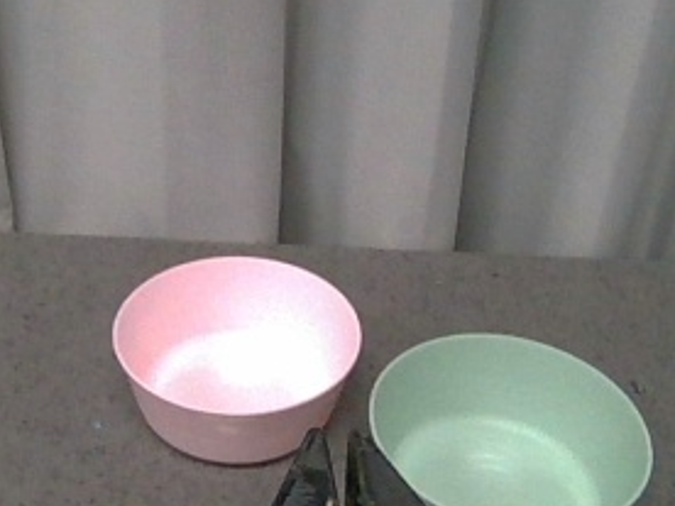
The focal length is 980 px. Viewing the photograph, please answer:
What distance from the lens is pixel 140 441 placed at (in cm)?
46.9

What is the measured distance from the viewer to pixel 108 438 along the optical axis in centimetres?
46.9

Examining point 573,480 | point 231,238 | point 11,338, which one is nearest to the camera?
point 573,480

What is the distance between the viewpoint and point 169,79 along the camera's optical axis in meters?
0.55

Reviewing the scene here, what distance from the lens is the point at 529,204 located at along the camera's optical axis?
0.65 m

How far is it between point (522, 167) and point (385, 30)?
0.462 ft

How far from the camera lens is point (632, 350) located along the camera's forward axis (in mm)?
560

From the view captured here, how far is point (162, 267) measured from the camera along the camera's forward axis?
0.59m

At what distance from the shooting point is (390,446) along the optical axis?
1.515 feet

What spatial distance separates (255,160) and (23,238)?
161 mm

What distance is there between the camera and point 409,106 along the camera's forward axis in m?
0.57

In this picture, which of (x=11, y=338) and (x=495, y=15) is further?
(x=495, y=15)

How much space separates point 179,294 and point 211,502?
0.12m

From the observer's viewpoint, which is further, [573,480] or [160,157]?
[160,157]

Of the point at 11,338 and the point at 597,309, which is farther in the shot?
the point at 597,309

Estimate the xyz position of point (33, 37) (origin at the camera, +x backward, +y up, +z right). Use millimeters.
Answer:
(-544, 124, -175)

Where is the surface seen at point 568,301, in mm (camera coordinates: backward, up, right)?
(-596, -29, 135)

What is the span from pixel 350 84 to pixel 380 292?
0.12 metres

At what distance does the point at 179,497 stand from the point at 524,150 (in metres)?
0.32

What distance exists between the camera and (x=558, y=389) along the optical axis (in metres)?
0.48

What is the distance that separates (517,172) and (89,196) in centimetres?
27.2

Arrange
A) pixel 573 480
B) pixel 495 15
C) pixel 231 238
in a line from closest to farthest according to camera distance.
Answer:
pixel 573 480, pixel 495 15, pixel 231 238

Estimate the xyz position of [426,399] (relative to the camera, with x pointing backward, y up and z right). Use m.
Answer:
(-0.480, -0.071, 0.042)
